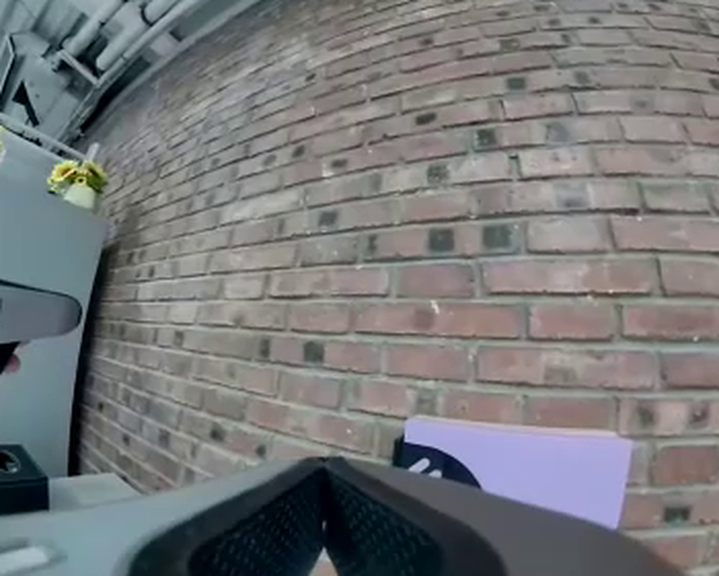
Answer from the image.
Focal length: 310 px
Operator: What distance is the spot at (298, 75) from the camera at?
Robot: About 71.9 centimeters
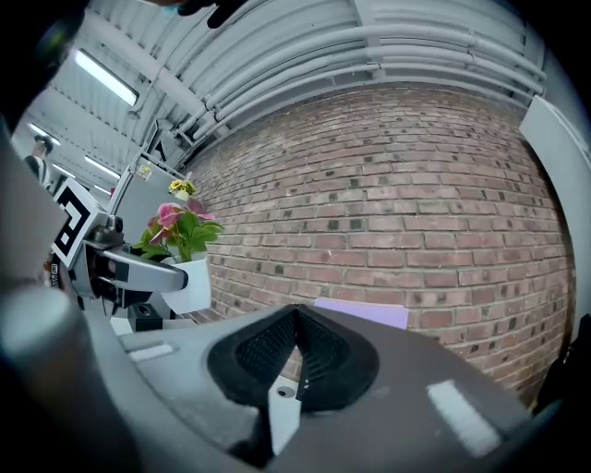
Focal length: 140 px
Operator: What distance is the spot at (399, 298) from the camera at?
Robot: About 33.2 centimeters
